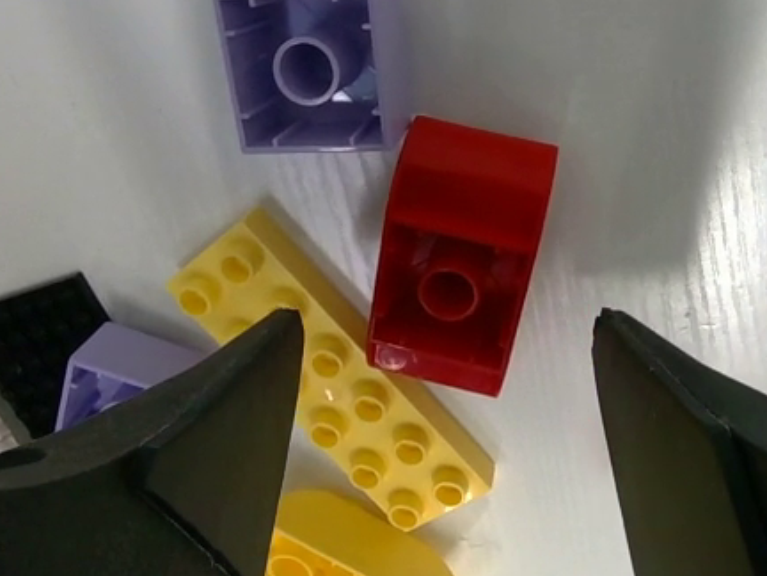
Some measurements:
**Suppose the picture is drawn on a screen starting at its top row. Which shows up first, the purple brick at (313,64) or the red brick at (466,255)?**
The purple brick.

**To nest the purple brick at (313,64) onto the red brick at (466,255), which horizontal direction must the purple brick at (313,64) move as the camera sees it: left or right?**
Right.

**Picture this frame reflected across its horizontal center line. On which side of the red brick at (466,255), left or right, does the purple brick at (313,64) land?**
Left.

